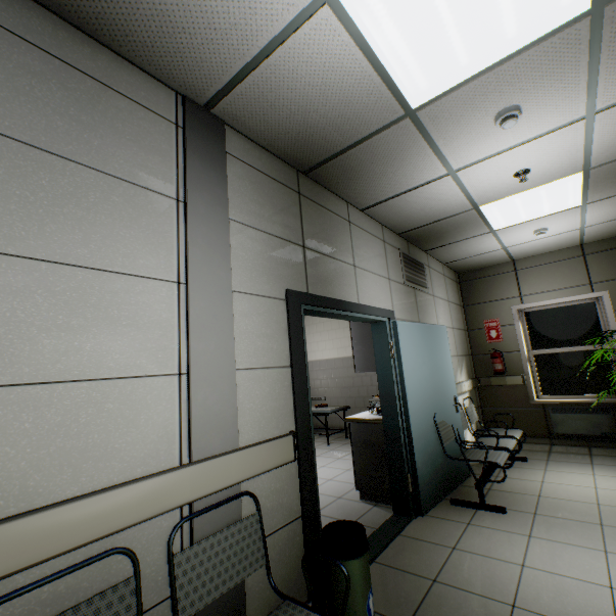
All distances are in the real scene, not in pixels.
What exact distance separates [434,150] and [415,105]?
62 cm

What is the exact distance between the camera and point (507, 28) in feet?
5.78

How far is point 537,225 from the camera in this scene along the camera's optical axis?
4.54 meters

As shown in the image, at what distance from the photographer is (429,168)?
2.98 m

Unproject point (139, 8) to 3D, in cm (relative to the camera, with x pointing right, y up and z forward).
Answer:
(-78, 139, 153)

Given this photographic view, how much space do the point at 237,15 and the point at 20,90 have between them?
1.02 m

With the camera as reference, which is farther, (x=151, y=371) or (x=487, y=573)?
(x=487, y=573)

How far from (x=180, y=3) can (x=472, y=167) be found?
2582 mm

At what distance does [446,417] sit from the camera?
163 inches

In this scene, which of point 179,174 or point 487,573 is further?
point 487,573

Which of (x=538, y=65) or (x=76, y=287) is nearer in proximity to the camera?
(x=76, y=287)

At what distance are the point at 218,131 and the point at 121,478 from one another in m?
2.06

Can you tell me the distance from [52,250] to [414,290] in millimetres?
4129

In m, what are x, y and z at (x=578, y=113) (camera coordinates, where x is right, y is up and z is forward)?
(2.02, 1.45, 2.45)

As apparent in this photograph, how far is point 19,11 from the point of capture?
1.43 meters

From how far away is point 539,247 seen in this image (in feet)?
18.2

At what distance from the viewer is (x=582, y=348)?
5.50m

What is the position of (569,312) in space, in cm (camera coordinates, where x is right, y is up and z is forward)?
(457, -8, 571)

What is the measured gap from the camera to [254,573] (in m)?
1.80

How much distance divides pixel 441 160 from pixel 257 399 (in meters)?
2.55

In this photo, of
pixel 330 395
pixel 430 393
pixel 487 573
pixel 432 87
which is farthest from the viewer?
pixel 330 395

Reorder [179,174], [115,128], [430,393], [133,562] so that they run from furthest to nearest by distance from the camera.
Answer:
1. [430,393]
2. [179,174]
3. [115,128]
4. [133,562]

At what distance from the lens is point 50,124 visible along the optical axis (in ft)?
4.71
